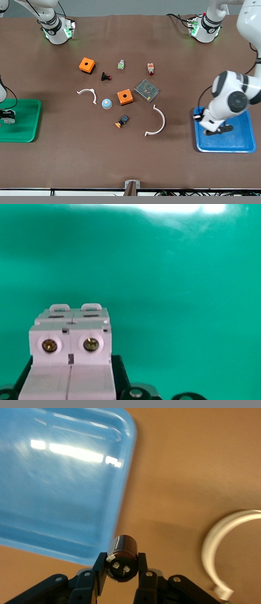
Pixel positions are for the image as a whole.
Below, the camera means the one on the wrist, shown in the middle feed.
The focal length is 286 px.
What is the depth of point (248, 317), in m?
0.191
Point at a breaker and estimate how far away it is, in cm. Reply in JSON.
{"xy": [69, 383], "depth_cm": 11.6}
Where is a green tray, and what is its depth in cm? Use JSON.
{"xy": [189, 272], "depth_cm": 18.7}
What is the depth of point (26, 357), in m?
0.204
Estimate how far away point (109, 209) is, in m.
0.181
